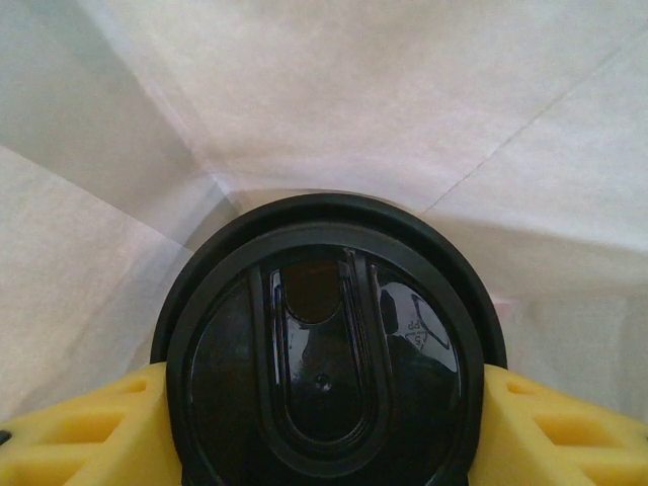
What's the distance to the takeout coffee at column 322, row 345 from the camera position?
88mm
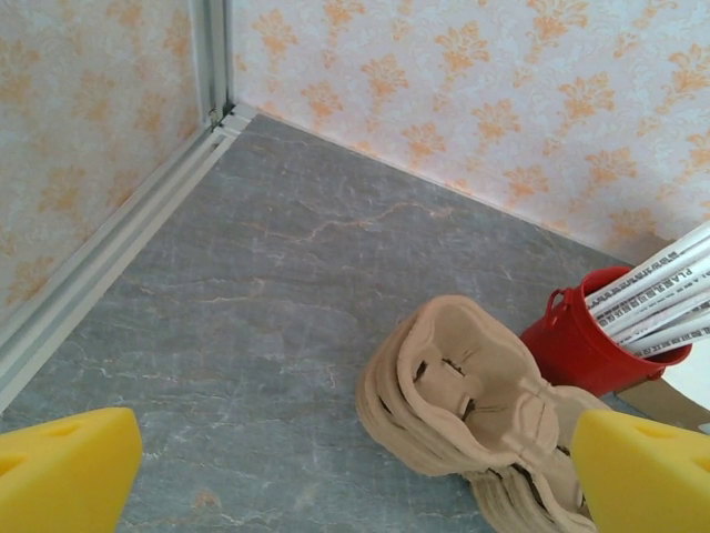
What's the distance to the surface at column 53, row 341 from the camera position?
371mm
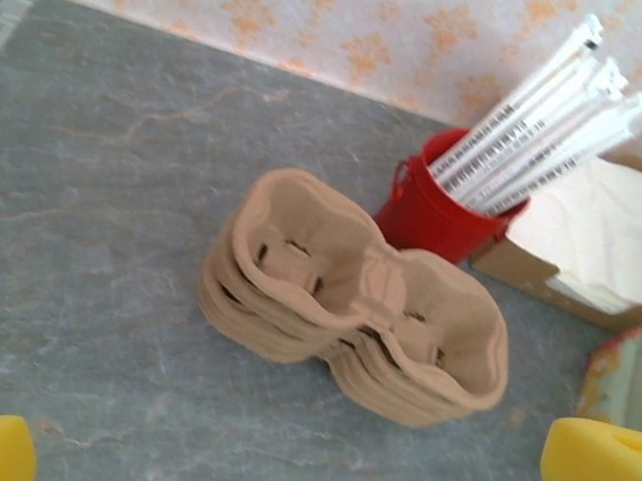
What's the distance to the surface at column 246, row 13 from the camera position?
573mm
